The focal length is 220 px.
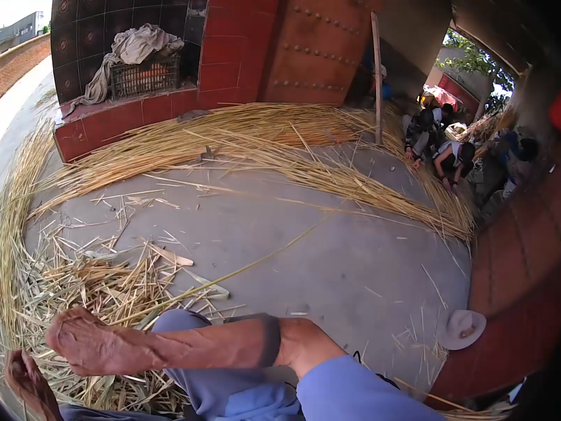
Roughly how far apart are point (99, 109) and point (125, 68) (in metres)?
0.269

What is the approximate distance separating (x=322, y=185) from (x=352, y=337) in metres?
0.826

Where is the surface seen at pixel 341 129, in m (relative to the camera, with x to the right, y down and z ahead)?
(0.506, -0.646, 1.613)

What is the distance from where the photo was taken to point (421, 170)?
162.2 centimetres

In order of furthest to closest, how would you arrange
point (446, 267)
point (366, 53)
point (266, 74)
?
point (366, 53) → point (266, 74) → point (446, 267)

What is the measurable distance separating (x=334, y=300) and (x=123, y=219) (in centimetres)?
97.6

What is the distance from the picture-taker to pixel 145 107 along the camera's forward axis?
933 millimetres

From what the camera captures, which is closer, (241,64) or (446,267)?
(446,267)

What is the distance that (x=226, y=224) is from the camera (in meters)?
0.912

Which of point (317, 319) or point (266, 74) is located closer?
point (317, 319)

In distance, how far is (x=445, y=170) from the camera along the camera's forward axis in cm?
149.4

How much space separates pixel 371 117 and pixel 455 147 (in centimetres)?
102.1

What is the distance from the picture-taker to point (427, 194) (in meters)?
1.415

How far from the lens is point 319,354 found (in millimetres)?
227

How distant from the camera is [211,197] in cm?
97.2

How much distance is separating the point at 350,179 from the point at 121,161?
130.9cm

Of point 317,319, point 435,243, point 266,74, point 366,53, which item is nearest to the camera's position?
point 317,319

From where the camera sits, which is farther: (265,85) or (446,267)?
(265,85)

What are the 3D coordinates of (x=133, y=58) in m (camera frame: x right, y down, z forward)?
(-0.704, -0.748, 0.672)

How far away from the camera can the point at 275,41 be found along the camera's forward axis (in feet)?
3.821

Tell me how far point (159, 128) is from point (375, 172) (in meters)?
1.477

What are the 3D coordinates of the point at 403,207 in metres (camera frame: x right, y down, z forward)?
(0.811, -0.010, 1.246)

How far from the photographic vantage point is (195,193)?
964 millimetres
